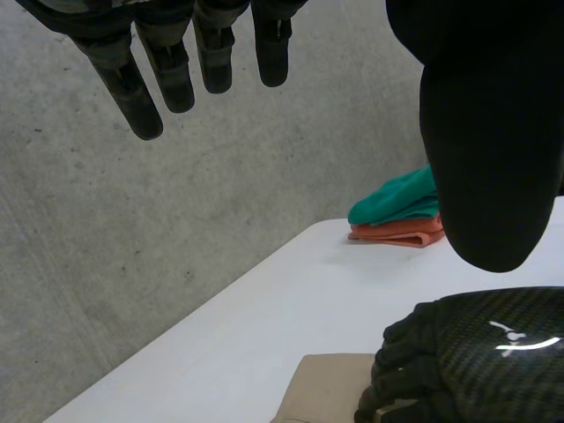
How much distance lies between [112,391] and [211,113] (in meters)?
0.59

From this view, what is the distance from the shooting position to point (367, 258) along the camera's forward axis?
66.3 centimetres

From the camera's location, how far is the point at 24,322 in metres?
0.53

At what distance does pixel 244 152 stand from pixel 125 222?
1.122 feet

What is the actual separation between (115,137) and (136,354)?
0.41 meters

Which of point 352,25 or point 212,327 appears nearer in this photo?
point 212,327

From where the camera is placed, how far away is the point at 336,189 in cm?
113.0

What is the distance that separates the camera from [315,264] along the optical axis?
728mm

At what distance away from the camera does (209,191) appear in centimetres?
78.8

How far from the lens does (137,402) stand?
1.602 ft

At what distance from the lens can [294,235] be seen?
0.97 meters

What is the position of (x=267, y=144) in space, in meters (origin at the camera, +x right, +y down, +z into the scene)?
(-0.041, -0.189, 0.927)

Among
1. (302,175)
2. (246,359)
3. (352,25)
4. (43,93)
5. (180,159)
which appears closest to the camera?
(246,359)

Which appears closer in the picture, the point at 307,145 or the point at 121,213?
the point at 121,213

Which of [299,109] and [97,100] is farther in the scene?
[299,109]

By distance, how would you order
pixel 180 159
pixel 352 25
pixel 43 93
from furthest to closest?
pixel 352 25, pixel 180 159, pixel 43 93

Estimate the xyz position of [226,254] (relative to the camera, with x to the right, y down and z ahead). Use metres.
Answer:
(-0.132, 0.093, 0.808)

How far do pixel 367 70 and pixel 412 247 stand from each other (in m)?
0.93

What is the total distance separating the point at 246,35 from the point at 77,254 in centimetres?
67.3

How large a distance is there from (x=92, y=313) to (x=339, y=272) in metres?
0.45

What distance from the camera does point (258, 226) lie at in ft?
2.90

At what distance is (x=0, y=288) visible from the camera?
1.692ft

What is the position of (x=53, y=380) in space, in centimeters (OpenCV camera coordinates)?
(-37.0, 26.8, 55.3)
